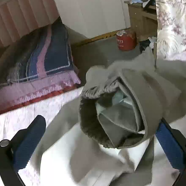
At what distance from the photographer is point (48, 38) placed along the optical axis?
5.345 ft

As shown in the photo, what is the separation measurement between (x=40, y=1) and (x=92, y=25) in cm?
129.7

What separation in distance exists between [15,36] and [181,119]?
328.9cm

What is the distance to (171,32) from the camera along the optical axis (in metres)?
0.41

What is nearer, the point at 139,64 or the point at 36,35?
the point at 139,64

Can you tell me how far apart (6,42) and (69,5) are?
180.7cm

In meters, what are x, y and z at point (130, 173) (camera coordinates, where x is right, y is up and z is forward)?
(0.060, -0.137, 0.182)

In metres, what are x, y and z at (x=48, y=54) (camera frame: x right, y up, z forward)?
(-0.435, 0.363, 1.187)

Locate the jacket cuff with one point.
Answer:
(115, 113)

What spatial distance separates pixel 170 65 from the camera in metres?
0.33

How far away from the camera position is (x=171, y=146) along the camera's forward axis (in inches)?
2.80

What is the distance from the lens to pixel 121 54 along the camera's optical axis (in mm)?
1860

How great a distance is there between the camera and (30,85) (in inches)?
45.90

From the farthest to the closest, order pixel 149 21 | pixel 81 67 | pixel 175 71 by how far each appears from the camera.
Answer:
pixel 81 67, pixel 149 21, pixel 175 71

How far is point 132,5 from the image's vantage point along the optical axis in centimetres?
142.7

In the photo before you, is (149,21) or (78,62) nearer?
(149,21)

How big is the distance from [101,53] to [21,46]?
1.31 meters

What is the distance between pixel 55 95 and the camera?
4.367 ft
